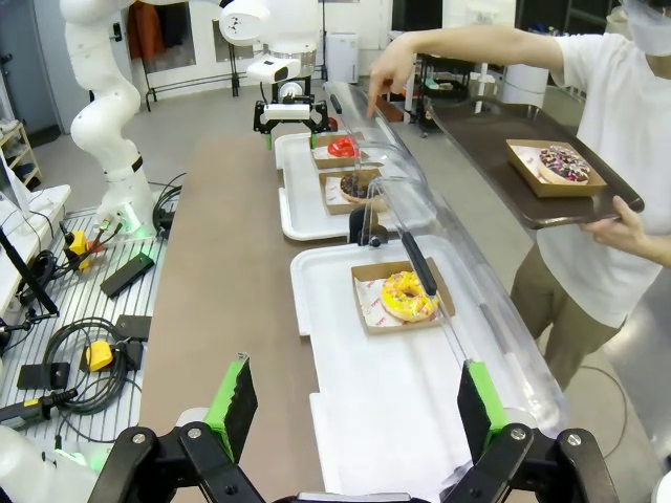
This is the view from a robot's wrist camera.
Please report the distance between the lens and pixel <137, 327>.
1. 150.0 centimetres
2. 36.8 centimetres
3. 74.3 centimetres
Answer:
3. 74.3 centimetres
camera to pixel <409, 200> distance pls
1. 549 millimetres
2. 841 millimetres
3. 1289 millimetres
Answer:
1. 549 millimetres
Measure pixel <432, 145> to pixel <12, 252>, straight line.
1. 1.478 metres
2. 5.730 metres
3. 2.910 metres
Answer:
3. 2.910 metres
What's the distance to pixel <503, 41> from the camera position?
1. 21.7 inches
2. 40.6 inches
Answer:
1. 21.7 inches
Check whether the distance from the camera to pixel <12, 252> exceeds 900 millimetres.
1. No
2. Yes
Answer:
1. No
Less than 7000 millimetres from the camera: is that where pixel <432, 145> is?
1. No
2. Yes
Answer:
2. Yes
